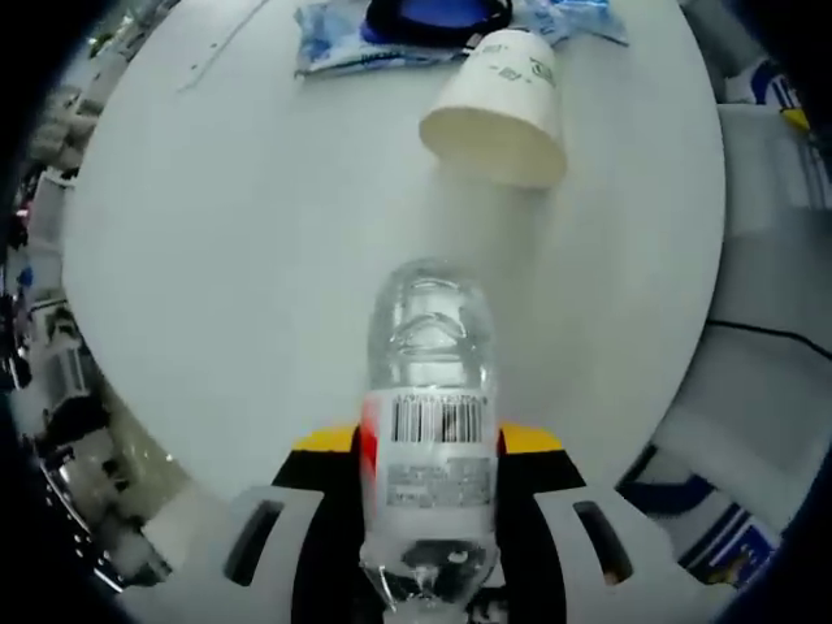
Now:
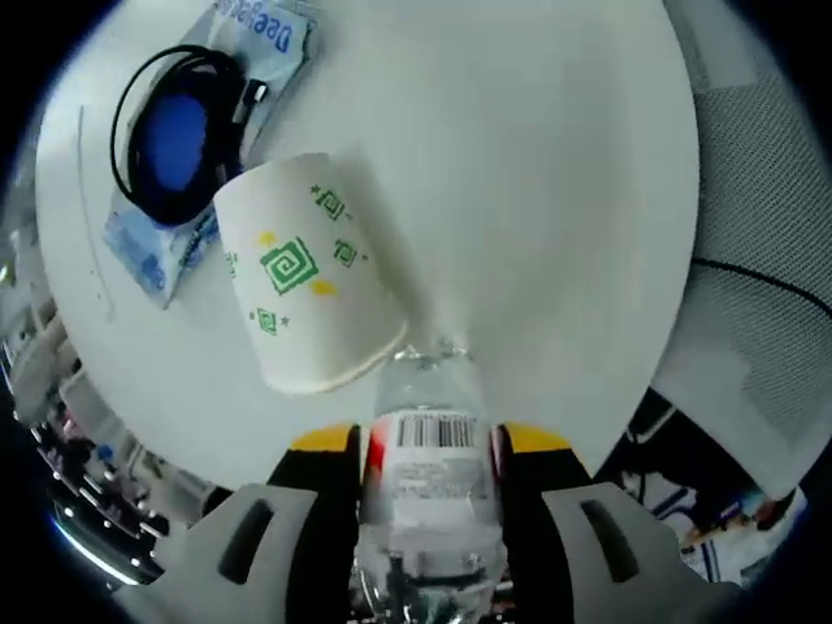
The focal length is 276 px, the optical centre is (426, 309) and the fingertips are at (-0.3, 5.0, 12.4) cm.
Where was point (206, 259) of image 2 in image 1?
[384, 72]
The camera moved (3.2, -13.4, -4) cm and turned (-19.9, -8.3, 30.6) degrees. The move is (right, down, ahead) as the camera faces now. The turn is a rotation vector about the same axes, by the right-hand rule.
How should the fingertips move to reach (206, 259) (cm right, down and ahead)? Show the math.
In image 1: (384, 72)
Lens distortion: too large to triangulate
Depth by eye ≈ 13.6 cm
Right of the camera ≈ -14.5 cm
Down from the camera ≈ -3.3 cm
From the fingertips = (right, down, depth) - fingertips = (-14.5, -3.3, 13.6) - (-0.3, 5.0, 12.4) = (-14.2, -8.3, 1.2) cm
Between the fingers? no
